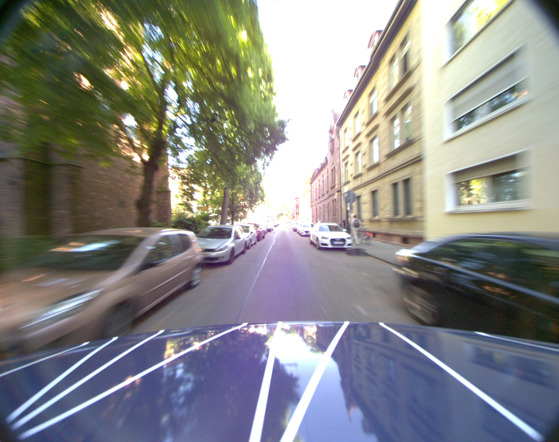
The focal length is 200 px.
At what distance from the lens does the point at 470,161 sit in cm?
637

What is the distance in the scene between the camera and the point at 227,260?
726cm

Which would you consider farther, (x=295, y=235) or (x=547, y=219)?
(x=295, y=235)

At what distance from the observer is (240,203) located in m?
32.1

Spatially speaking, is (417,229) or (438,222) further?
(417,229)

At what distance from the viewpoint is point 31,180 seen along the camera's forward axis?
10583 millimetres

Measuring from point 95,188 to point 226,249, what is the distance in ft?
44.6

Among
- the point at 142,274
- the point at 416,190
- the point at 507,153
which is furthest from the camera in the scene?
the point at 416,190

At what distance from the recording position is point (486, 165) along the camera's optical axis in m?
5.87

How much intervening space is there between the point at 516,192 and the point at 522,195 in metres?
0.19

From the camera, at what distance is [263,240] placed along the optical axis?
18495mm

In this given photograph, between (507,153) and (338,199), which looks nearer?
(507,153)

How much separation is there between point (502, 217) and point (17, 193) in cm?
2016

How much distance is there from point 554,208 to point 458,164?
2.94m

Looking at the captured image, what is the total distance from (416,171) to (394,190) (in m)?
2.16

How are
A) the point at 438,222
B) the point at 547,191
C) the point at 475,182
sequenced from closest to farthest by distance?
the point at 547,191 → the point at 475,182 → the point at 438,222

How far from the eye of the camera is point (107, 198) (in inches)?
597

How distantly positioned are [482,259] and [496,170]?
515cm

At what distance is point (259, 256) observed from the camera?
9.80m

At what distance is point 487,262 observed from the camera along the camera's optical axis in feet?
8.70

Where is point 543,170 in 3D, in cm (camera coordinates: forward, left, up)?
(458, -619, 117)

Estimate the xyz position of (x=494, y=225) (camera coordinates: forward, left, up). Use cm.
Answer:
(569, -625, -12)

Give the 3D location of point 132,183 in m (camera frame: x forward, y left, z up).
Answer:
(17.75, 13.11, 3.32)
